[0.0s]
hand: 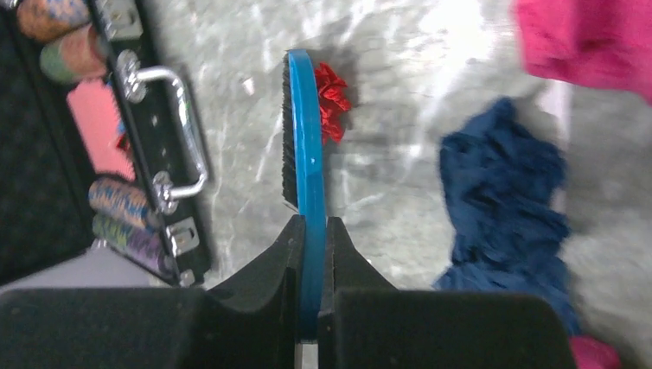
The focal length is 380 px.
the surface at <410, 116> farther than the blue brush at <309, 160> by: 3 centimetres
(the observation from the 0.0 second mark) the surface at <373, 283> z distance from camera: 8 centimetres
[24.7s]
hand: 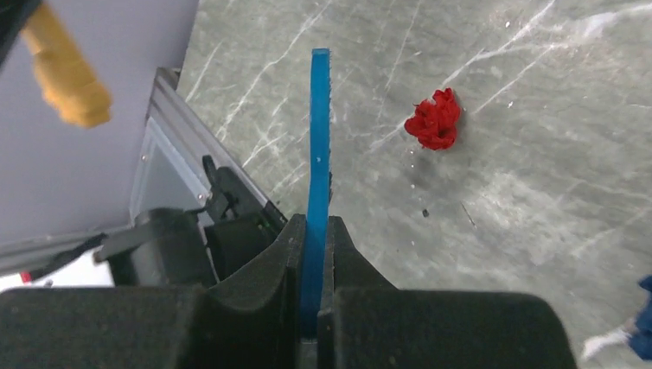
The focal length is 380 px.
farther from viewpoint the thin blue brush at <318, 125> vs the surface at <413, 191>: The surface at <413, 191>
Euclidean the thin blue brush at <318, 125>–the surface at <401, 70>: 15 centimetres
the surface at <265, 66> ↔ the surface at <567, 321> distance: 38 centimetres
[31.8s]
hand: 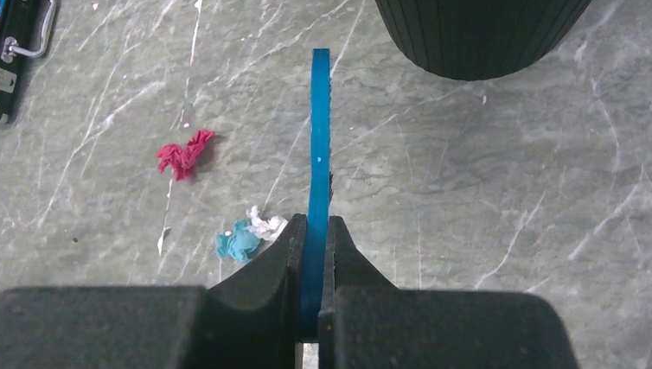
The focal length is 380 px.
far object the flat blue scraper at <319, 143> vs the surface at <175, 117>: The surface at <175, 117>
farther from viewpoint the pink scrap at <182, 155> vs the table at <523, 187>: The pink scrap
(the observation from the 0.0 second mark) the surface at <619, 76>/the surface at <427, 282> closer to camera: The surface at <619, 76>
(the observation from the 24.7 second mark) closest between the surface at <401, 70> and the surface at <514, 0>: The surface at <514, 0>
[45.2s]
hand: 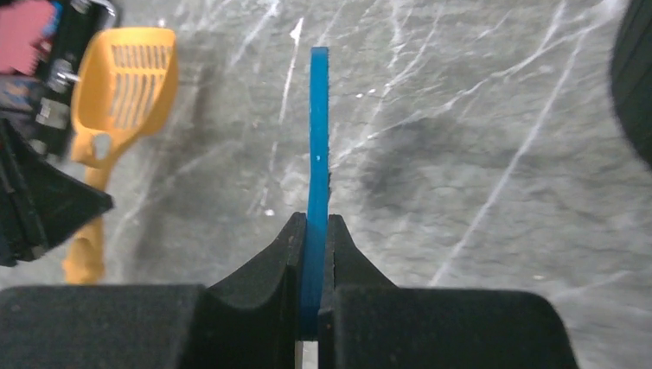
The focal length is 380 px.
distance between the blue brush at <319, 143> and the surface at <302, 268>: 7 centimetres
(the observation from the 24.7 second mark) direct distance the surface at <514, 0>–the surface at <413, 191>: 14 centimetres
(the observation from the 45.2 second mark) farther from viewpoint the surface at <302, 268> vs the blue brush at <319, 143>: The blue brush at <319, 143>
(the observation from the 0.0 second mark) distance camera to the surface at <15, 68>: 41 centimetres
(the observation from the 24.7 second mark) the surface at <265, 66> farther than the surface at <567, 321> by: 35 centimetres
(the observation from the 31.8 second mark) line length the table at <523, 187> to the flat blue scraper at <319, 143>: 24 centimetres
